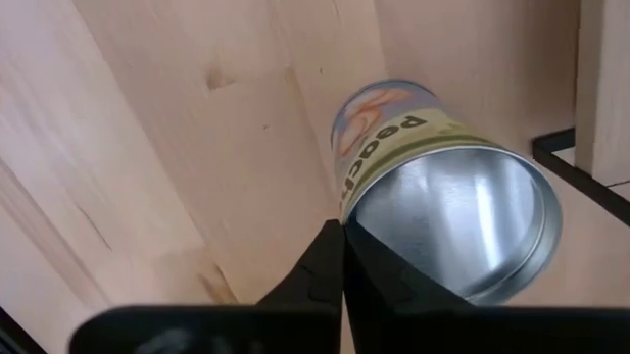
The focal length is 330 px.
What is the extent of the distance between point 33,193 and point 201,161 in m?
0.11

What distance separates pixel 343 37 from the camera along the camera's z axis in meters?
0.17

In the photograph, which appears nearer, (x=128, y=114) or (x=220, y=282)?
(x=128, y=114)

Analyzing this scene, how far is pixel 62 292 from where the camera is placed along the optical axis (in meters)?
0.24

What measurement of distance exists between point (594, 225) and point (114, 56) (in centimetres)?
30.2

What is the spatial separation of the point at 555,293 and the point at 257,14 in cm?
27.0

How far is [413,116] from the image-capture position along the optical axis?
0.12 meters

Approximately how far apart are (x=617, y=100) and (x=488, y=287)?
0.301 ft

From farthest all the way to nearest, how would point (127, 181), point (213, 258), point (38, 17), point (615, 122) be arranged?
point (213, 258) → point (127, 181) → point (38, 17) → point (615, 122)

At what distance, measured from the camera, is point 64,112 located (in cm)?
18.5

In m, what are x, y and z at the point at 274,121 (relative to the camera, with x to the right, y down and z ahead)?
(-0.023, -0.031, 0.186)

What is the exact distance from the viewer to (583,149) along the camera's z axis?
15.1cm

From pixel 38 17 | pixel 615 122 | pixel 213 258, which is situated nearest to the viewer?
pixel 615 122

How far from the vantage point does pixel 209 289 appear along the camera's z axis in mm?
239

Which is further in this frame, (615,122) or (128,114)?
(128,114)

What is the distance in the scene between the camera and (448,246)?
4.88 inches

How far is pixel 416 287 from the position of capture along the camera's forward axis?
62mm

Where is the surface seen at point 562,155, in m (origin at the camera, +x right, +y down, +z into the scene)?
(0.137, -0.012, 0.184)

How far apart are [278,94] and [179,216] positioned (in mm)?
103

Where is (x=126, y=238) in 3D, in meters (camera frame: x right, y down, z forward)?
(-0.127, 0.041, 0.221)

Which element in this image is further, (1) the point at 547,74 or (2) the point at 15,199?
(2) the point at 15,199

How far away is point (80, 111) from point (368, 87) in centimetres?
16.1

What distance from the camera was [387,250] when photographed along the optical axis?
0.261 ft
